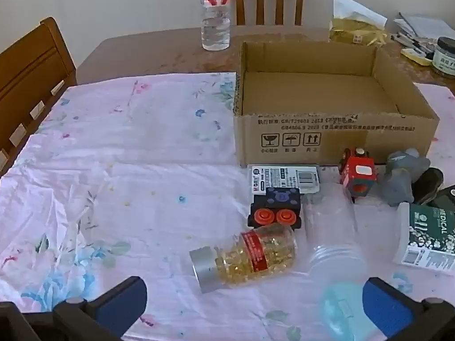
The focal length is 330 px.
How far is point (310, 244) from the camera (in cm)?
32.8
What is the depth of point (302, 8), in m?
1.290
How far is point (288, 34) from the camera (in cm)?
72.1
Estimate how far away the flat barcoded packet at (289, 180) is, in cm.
37.8
